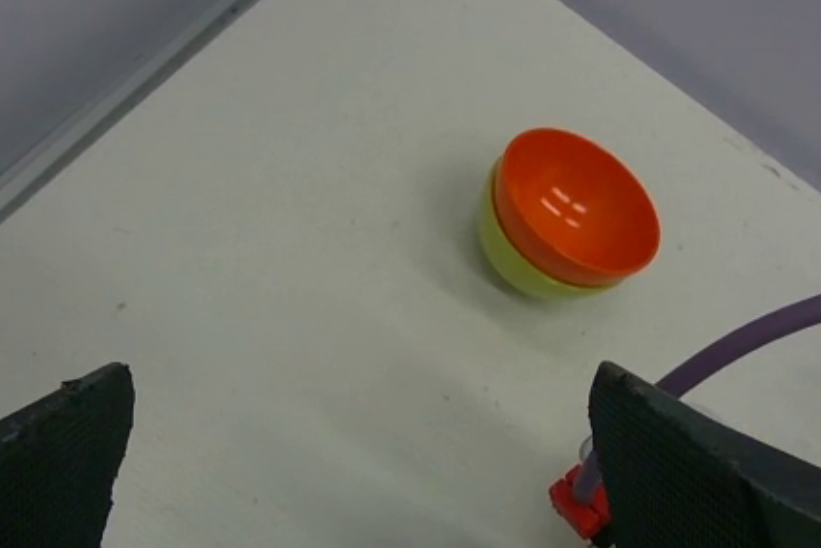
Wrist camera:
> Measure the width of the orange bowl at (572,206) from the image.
I'd estimate 111 mm.
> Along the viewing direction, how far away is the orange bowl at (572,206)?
I'd estimate 502 mm.
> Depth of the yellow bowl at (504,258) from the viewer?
About 468 mm.
